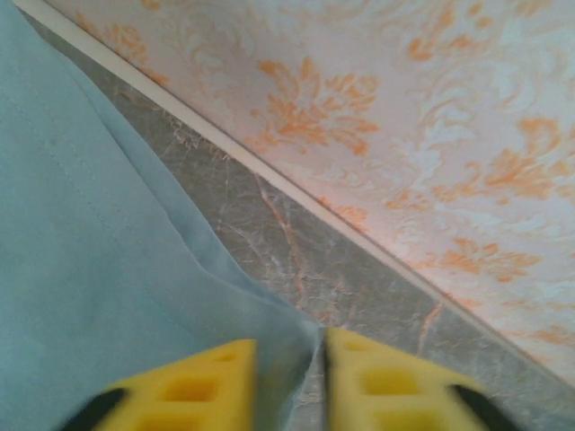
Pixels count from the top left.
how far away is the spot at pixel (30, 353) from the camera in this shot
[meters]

0.099 meters

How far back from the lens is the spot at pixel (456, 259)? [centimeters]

21.8 centimeters

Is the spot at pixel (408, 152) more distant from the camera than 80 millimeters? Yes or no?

yes

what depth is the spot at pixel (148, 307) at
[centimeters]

11.5 centimeters

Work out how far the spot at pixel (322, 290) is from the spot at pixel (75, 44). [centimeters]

15.0 centimeters

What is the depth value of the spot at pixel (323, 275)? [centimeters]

18.2 centimeters

